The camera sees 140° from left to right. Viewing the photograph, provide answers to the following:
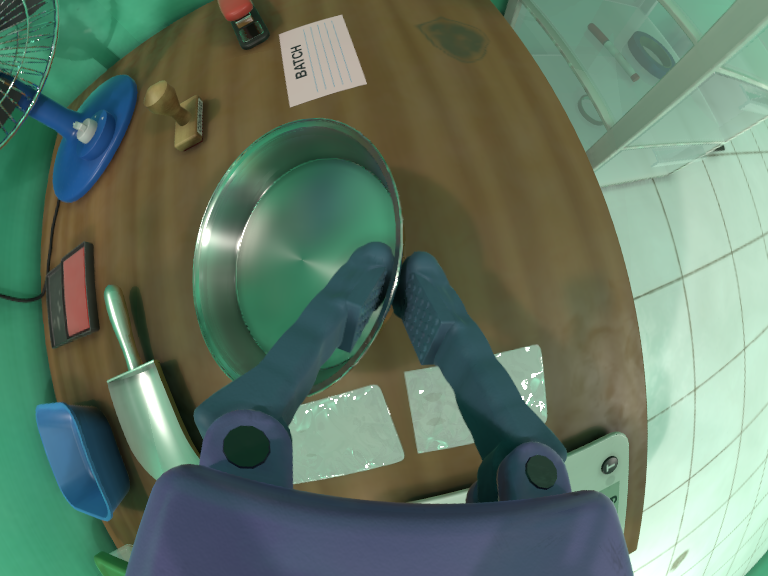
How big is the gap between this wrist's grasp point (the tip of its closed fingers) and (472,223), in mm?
128

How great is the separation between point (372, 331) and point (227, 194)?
141 mm

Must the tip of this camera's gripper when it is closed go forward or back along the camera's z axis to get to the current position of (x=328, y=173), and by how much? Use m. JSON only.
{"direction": "forward", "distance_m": 0.040}

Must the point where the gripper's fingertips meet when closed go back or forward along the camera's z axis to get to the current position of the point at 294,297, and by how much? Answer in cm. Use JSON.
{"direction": "forward", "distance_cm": 4.3}

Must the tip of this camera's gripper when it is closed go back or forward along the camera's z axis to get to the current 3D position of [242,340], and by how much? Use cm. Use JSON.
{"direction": "forward", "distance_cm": 5.0}

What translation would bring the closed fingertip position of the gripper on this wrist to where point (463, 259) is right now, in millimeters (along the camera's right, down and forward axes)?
(57, -16, 99)

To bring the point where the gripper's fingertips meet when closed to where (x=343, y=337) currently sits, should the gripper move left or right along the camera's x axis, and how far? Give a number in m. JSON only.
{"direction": "left", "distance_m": 0.017}

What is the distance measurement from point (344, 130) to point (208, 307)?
0.452 ft

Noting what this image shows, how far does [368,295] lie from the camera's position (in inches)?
3.97

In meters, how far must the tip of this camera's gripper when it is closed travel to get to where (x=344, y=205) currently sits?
0.057

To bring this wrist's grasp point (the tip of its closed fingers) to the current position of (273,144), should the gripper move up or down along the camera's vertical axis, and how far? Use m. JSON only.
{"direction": "up", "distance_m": 0.081}

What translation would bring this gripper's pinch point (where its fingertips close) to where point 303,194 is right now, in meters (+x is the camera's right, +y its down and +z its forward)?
(-0.053, -0.051, 0.047)

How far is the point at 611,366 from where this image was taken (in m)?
0.218

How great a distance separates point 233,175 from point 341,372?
143 mm

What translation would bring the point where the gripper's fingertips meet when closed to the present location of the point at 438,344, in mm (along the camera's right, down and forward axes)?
(15, 25, -31)

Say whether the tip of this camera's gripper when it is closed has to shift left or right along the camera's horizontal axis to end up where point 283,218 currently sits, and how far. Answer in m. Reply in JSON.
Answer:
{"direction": "left", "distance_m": 0.067}

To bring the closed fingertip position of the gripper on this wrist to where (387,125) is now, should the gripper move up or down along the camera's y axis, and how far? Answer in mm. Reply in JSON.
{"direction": "up", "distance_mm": 135}

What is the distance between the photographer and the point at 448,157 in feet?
0.791

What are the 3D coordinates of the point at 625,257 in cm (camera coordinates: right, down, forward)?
(52.6, -6.6, 54.4)

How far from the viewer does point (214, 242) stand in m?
0.192
